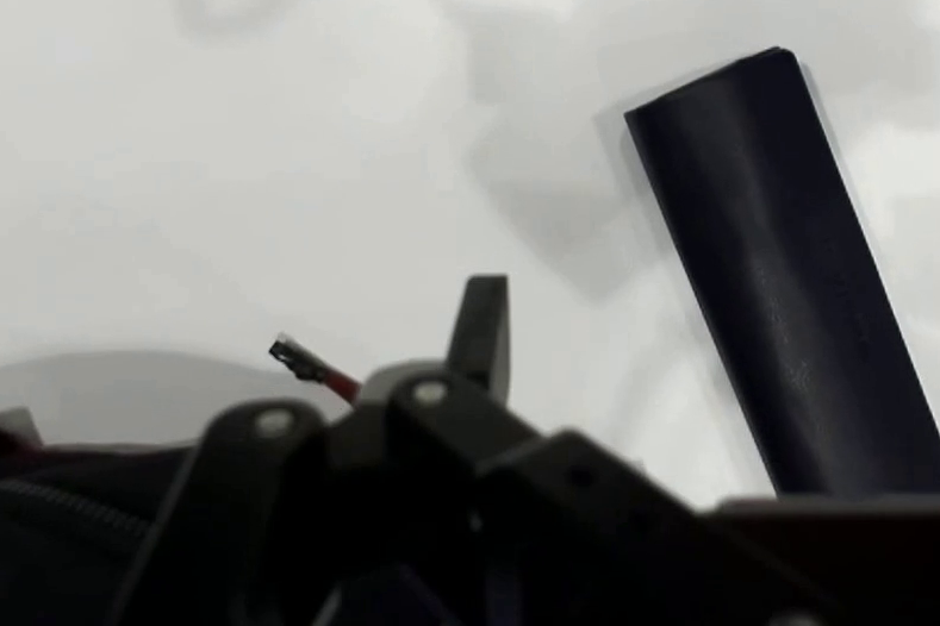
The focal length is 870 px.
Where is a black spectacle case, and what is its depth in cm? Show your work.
Position in the image: (797, 279)
Endpoints: (708, 329), (874, 266)
Apparent size = √((874 - 708)² + (329 - 266)²) = 178 px
True size ≈ 5.8 cm
Depth = focal length · true size / apparent size = 870 · 5.8 / 178 = 28.3 cm
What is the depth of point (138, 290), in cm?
36.2
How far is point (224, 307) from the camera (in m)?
0.357
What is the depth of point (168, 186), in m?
0.353
